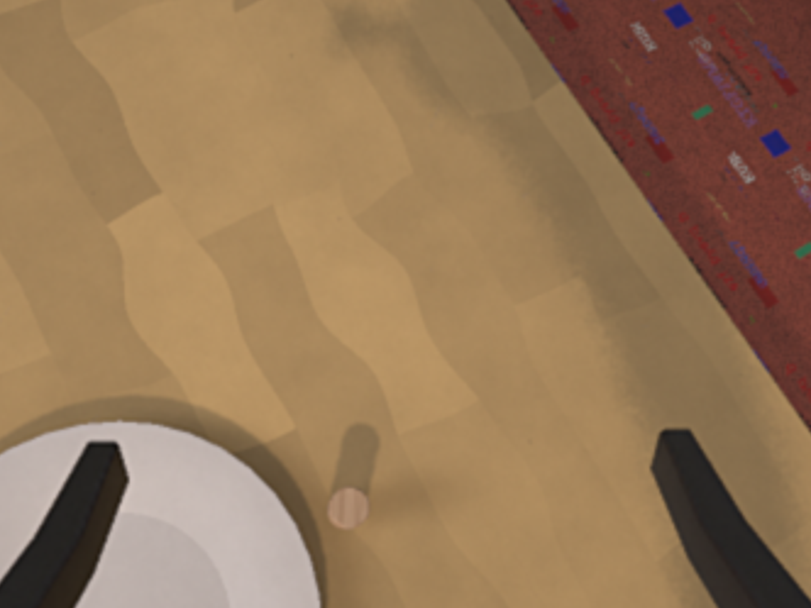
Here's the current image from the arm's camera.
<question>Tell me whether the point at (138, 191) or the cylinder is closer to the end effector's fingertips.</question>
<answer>cylinder</answer>
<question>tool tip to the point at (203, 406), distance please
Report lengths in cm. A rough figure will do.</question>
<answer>34</answer>
